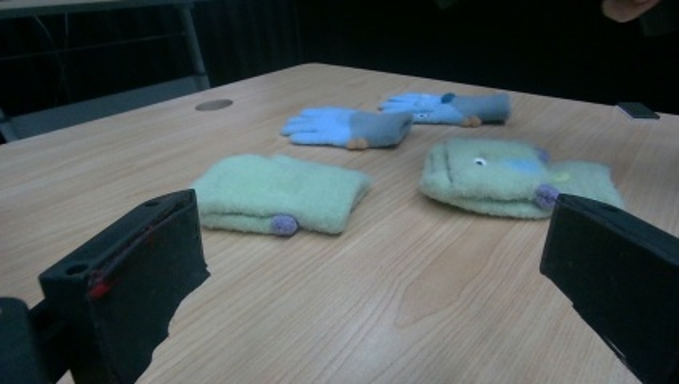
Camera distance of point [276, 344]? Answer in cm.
roughly 14.9cm
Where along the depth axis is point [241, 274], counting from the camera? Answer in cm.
roughly 18.7cm
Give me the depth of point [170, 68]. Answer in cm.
roughly 154.8cm
